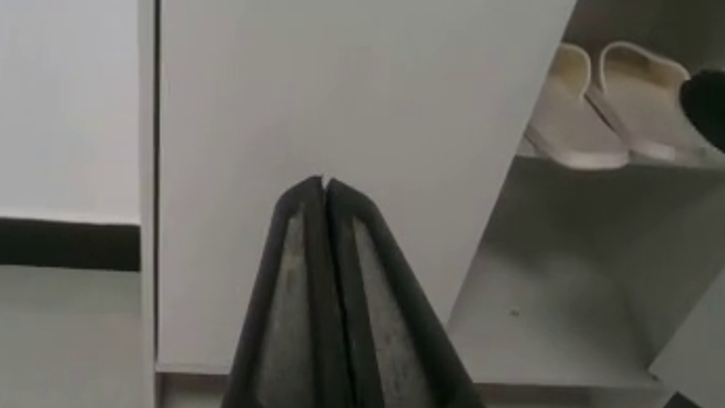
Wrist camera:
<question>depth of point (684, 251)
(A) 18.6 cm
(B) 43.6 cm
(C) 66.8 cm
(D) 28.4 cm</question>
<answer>B</answer>
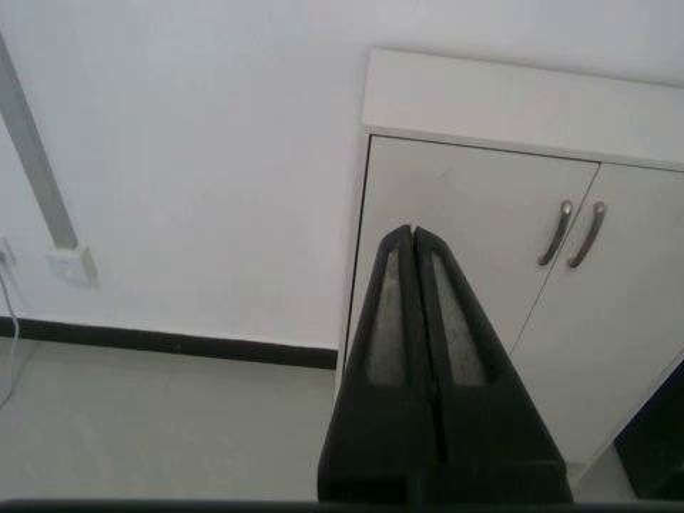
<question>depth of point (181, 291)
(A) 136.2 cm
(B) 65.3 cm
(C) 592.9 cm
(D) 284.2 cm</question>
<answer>B</answer>
